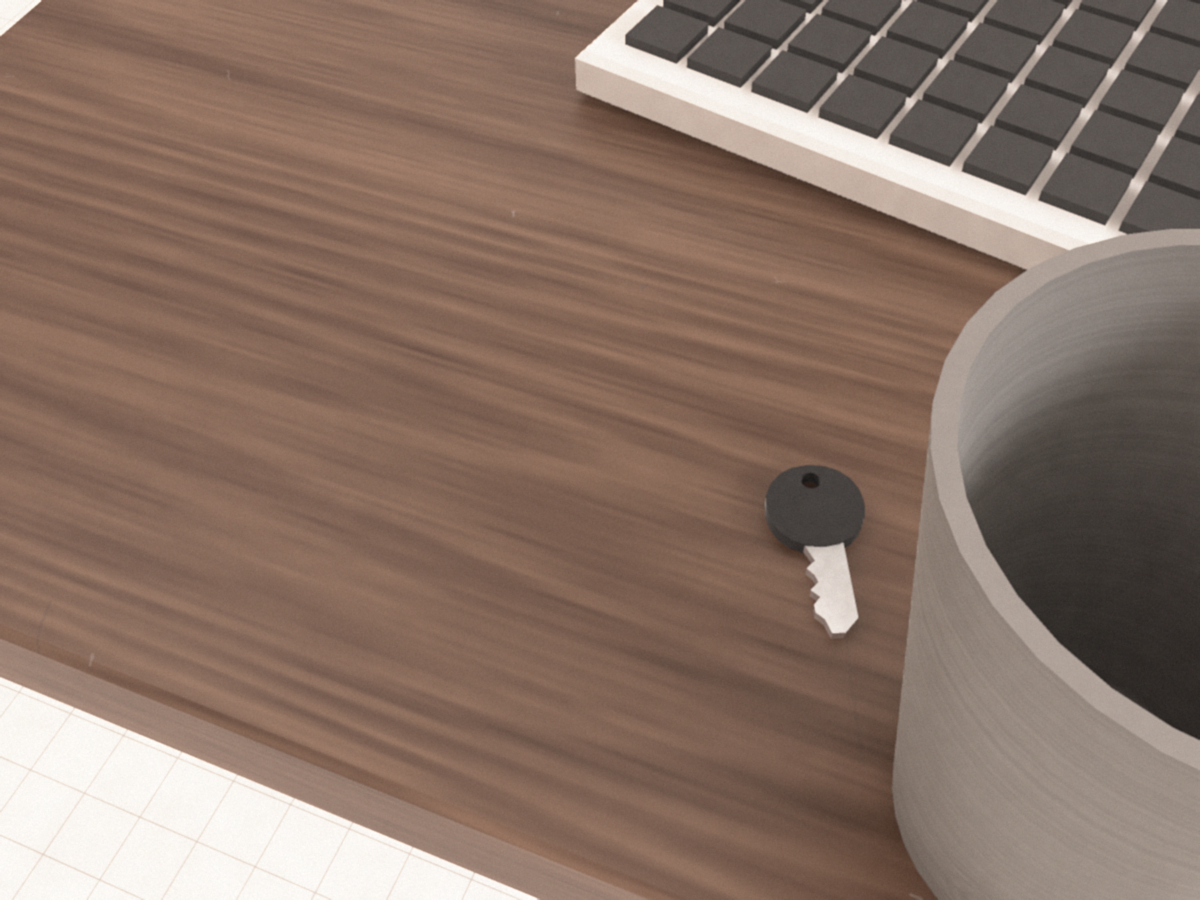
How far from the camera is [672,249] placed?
0.30 m

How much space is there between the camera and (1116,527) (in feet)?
0.65

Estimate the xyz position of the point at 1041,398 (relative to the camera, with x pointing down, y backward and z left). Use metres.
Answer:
(-0.007, -0.173, -0.062)

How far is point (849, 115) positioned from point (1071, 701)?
208 millimetres

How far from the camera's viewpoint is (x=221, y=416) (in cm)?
27.0

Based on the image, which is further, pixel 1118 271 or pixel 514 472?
pixel 514 472

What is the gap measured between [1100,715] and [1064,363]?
2.51 inches

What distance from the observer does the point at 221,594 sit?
0.796ft

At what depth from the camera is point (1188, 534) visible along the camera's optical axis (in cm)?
19.4

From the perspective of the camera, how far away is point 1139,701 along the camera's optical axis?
221mm

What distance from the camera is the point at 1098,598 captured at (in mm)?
210

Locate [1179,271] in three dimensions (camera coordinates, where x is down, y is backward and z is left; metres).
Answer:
(-0.023, -0.162, -0.076)

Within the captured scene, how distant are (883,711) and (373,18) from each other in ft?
0.82

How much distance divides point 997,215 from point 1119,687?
11.5 cm

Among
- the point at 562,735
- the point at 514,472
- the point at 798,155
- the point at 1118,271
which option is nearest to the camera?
the point at 1118,271

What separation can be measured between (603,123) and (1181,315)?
19.2 cm

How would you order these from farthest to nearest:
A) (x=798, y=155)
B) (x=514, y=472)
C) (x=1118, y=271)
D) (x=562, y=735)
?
(x=798, y=155) > (x=514, y=472) > (x=562, y=735) > (x=1118, y=271)

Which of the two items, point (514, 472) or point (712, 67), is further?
point (712, 67)

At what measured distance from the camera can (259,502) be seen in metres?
0.26

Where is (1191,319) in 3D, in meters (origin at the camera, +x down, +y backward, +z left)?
(-0.018, -0.168, -0.080)

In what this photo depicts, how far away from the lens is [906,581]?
0.24 metres

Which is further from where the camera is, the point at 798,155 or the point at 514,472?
the point at 798,155
